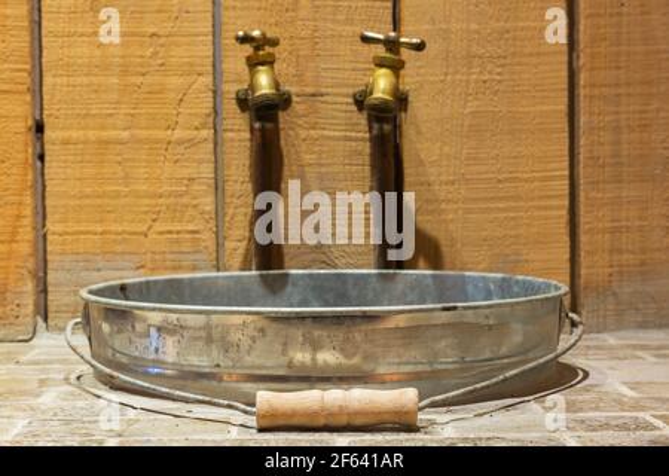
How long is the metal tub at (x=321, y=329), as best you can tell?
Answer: Approximately 39.4 centimeters
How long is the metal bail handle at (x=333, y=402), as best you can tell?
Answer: Approximately 39.2 centimeters
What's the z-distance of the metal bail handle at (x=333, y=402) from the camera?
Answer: Approximately 113.4 centimeters
